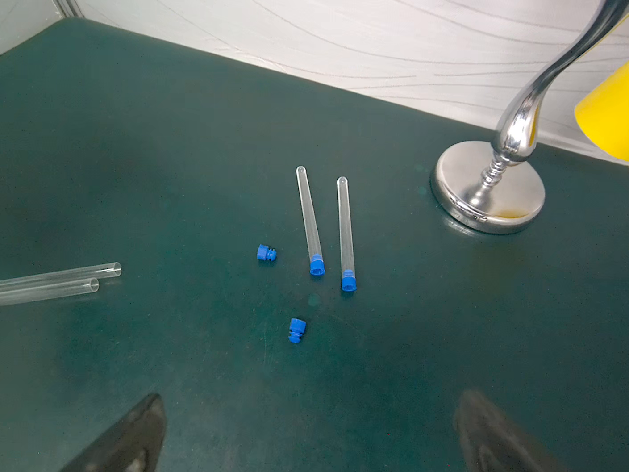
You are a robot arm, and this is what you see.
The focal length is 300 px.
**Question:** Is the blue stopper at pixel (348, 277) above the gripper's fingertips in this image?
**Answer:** yes

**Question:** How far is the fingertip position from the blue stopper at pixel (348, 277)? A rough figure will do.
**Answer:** 25 cm

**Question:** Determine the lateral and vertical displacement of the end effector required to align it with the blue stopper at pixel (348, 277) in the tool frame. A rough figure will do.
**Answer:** right: 4 cm, down: 10 cm

